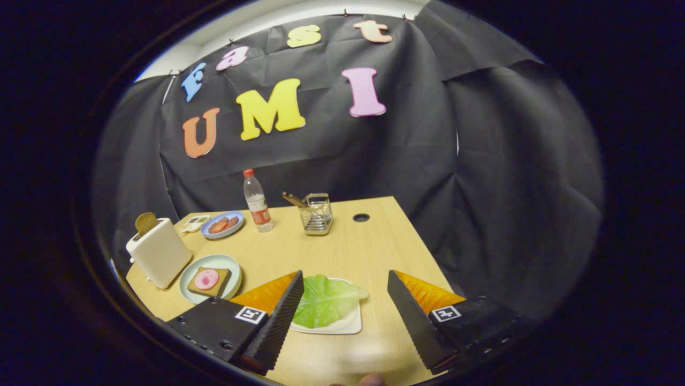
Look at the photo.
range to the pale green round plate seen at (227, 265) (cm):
33.5
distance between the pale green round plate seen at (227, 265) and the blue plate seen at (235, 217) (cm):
34.2
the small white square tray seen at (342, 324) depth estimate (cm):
18.9
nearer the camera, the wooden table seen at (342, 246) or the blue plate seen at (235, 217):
wooden table
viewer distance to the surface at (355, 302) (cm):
23.0
